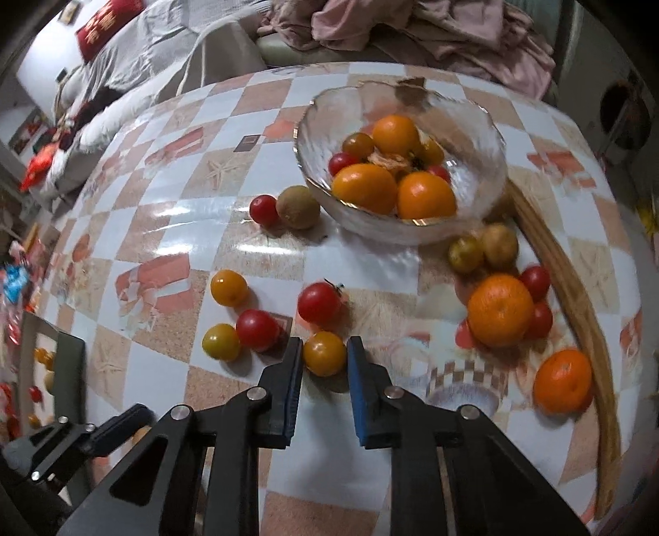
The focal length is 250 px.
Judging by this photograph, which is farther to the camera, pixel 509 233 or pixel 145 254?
pixel 145 254

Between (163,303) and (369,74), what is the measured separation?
1.005 feet

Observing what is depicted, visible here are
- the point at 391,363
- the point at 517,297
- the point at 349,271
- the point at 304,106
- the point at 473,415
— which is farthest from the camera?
the point at 304,106

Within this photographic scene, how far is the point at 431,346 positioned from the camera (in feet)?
0.403

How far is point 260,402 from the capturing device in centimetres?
7.4

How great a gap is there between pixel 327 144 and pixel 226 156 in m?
0.108

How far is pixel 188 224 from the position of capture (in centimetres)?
17.9

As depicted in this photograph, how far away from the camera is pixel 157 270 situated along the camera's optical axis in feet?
0.555

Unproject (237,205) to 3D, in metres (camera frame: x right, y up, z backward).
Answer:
(-0.064, 0.056, -0.176)

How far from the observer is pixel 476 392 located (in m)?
0.109

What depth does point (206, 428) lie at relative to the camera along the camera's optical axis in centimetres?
6.4

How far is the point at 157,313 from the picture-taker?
0.156m

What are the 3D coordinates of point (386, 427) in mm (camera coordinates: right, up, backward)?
(19, -45, -67)

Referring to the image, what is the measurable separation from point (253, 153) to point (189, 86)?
0.832m

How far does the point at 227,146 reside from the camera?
8.17 inches

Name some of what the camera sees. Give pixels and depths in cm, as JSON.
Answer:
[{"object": "yellow-orange tomato", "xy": [325, 353], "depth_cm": 11.3}]

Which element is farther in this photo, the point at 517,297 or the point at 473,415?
the point at 517,297

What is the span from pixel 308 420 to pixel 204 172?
0.215m
